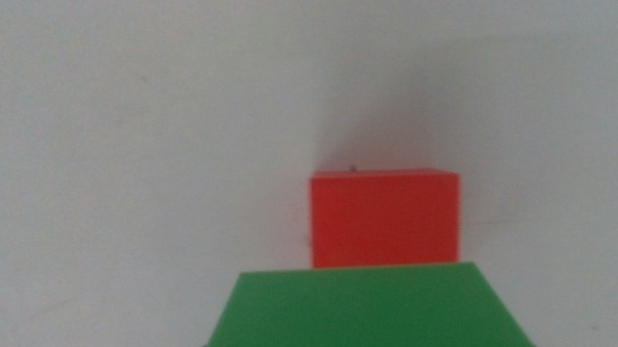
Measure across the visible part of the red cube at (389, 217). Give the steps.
True span ≈ 4.7 cm
Endpoints: (312, 219), (457, 216)
Span in the image = √((457 − 312)² + (219 − 216)²) = 145 px
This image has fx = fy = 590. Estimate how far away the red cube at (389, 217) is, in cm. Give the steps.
Depth = focal length × true span ÷ span in the image = 590 × 4.7 ÷ 145 = 19.1 cm
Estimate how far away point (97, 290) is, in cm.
23.2
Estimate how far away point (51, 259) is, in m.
0.23
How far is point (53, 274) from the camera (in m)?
0.23
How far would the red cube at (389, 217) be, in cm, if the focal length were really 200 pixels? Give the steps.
Depth = focal length × true span ÷ span in the image = 200 × 4.7 ÷ 145 = 6.5 cm
